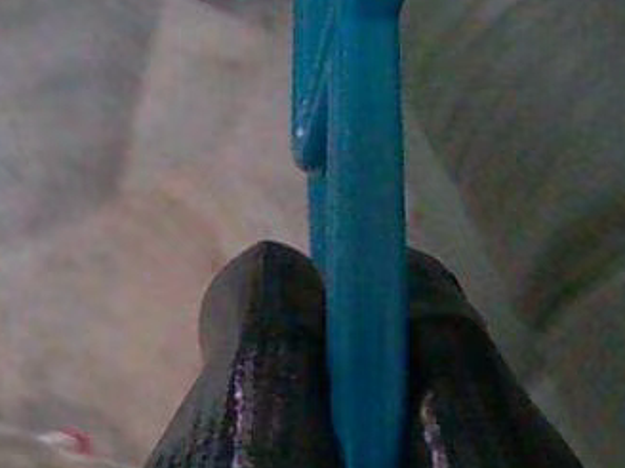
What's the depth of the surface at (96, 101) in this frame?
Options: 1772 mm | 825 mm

825 mm

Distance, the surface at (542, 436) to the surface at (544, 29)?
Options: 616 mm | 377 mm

377 mm

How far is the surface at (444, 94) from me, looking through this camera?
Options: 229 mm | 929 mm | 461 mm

461 mm

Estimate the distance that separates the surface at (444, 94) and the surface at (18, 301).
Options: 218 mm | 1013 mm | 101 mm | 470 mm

470 mm

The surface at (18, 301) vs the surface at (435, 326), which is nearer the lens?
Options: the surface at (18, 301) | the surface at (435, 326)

the surface at (435, 326)

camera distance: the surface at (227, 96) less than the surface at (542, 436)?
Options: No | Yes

No

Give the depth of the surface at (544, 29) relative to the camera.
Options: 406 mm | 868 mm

406 mm

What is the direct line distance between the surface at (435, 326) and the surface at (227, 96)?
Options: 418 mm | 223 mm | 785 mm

785 mm

